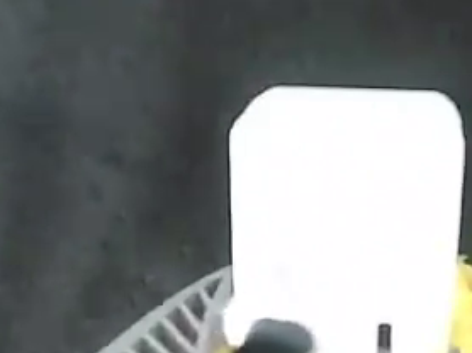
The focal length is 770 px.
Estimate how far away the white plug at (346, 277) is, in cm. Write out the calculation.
Real size: about 3.2 cm
Edge pixels: (232, 274), (456, 281)
Size in the image = sqrt((456 - 232)^2 + (281 - 274)^2) = 224 px
Distance from the camera = focal length * real size / size in the image = 770 * 3.2 / 224 = 11.0 cm
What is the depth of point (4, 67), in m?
0.118
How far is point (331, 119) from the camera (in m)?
0.102
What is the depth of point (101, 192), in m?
0.123
